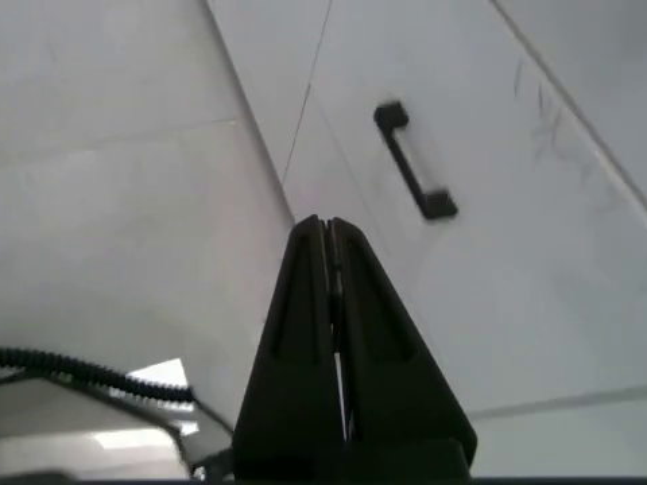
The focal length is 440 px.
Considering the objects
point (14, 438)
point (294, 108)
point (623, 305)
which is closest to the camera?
point (623, 305)

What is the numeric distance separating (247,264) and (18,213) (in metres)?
0.37

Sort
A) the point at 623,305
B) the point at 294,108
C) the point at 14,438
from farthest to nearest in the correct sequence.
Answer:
the point at 294,108, the point at 14,438, the point at 623,305

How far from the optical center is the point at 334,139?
520 millimetres

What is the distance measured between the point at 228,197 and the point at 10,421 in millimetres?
407

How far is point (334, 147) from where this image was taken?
52.5 centimetres

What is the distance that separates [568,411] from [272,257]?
0.44 meters

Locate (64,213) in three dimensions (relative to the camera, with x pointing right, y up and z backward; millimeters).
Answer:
(-398, 44, -646)

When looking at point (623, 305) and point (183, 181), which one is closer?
point (623, 305)

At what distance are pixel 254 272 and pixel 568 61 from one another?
0.49m

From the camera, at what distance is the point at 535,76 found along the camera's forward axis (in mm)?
252

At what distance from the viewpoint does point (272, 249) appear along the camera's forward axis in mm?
662

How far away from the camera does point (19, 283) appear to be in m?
0.60

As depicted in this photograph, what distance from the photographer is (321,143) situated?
56.1cm

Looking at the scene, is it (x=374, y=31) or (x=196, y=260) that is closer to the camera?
(x=374, y=31)

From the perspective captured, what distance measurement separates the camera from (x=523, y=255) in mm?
295

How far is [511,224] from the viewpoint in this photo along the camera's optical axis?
11.69 inches

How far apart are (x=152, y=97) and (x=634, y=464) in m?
0.76

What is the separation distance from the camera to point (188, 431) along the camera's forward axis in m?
0.43

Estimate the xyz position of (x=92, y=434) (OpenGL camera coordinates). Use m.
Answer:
(-0.208, -0.173, -0.380)

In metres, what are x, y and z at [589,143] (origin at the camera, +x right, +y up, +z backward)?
(0.137, 0.051, -0.234)

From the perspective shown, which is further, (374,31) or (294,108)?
(294,108)

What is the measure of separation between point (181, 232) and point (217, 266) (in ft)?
0.25
